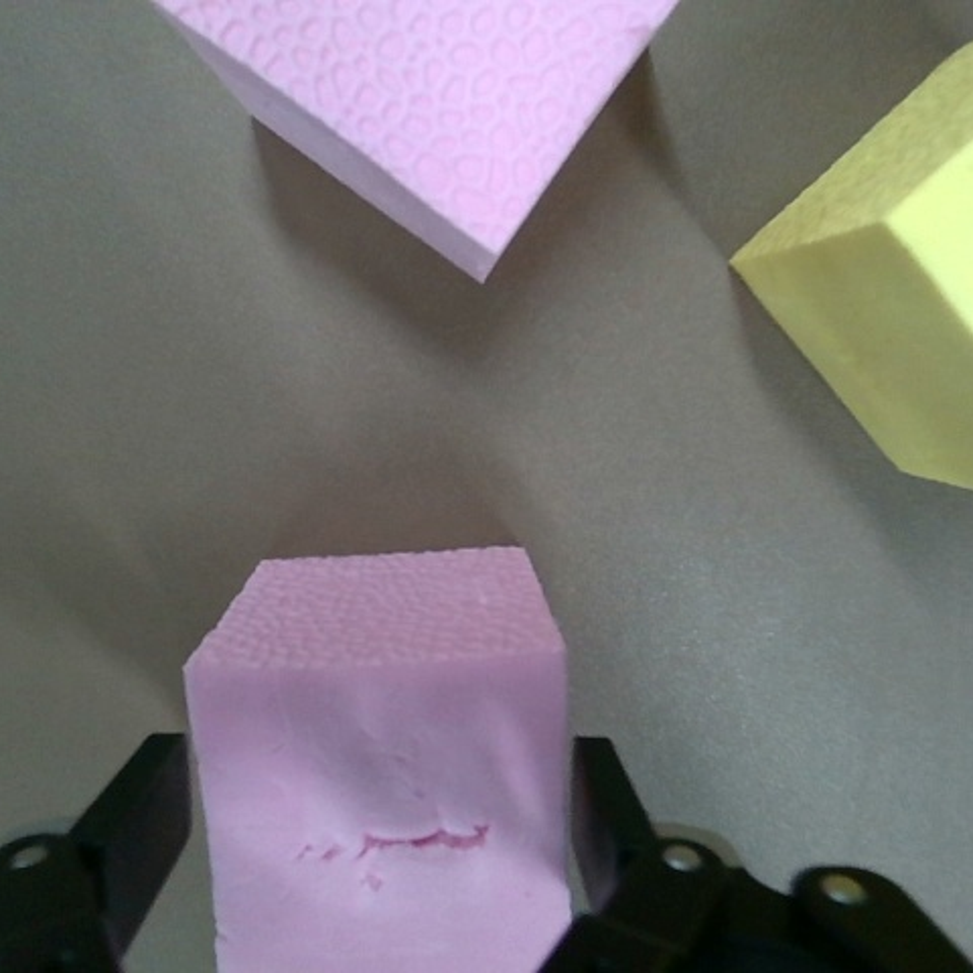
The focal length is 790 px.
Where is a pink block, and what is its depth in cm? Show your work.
Pixel: (378, 698)
Opposite edges: (200, 769), (567, 758)
Size in the image = sqrt((567 - 200)**2 + (769 - 758)**2) = 367 px
True size ~ 5.7 cm
Distance from the camera = focal length * true size / size in the image = 790 * 5.7 / 367 = 12.3 cm
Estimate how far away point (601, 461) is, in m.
0.17
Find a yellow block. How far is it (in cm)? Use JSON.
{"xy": [915, 272], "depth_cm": 11.2}
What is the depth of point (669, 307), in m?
0.17
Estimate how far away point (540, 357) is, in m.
0.17
